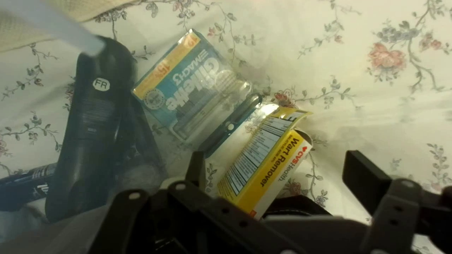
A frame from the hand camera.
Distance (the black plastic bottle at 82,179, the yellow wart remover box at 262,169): 6.8 in
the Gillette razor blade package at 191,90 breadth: 3.6 in
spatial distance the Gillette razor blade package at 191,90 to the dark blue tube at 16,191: 8.6 in
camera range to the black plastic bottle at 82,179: 9.9 in
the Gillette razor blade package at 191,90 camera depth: 10.2 in
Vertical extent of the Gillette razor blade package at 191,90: 1.5 in
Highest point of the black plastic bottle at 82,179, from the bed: 2.2 in
